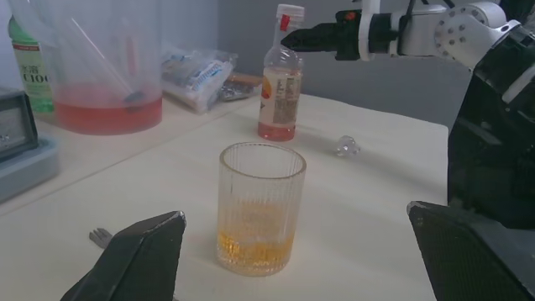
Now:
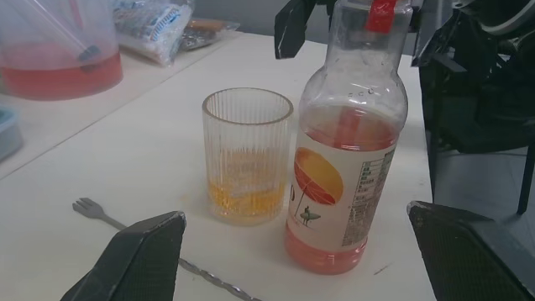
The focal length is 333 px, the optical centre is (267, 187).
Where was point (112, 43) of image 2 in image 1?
[157, 90]
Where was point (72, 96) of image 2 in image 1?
[112, 132]
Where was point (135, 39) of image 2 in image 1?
[179, 88]
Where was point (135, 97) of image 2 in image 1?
[169, 139]
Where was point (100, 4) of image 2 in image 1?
[151, 56]
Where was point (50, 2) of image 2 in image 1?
[109, 52]
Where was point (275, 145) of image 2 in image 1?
[284, 199]
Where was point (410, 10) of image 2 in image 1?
moved
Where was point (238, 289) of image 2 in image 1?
out of view
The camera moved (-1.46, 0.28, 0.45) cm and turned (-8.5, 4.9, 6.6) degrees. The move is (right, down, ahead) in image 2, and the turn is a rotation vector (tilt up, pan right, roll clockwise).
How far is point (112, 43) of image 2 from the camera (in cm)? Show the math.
Match in image 1: (157, 90)
Lens distortion: small
Corrected for the turn = (157, 90) rotated by (8.5, -4.9, -6.6) degrees = (103, 46)
Disparity in x = 103 − 112 = -9 px, too small to triangulate
Estimated depth ≈ 46.7 cm
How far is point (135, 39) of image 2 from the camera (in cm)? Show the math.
Match in image 1: (179, 88)
Lens distortion: small
Corrected for the turn = (179, 88) rotated by (8.5, -4.9, -6.6) degrees = (127, 41)
Disparity in x = 127 − 135 = -8 px, too small to triangulate
Estimated depth ≈ 55.1 cm
